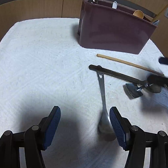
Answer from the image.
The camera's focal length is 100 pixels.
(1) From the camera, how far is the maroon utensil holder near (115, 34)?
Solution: Estimated at 19.1 cm.
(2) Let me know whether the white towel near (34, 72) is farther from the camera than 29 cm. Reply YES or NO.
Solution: NO.
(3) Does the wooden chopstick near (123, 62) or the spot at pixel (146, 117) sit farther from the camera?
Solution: The wooden chopstick near (123, 62), it's more distant.
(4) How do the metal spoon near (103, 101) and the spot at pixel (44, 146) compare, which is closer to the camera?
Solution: The spot at pixel (44, 146) is the nearer one.
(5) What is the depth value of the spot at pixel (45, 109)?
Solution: 13.1 cm or so.
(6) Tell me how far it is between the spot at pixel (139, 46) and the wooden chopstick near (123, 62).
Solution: It comes to 7.8 cm.
